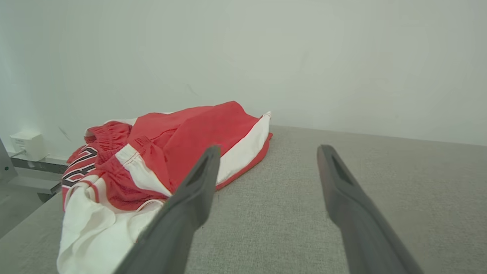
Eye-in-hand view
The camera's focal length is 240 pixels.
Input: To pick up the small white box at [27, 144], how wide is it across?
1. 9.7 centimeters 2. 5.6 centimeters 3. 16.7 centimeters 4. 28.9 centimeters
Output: 1
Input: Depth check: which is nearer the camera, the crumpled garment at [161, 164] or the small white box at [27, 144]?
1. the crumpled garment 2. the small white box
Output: 1
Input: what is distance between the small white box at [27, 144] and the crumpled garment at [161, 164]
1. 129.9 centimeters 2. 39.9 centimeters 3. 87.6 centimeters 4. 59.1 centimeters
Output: 3
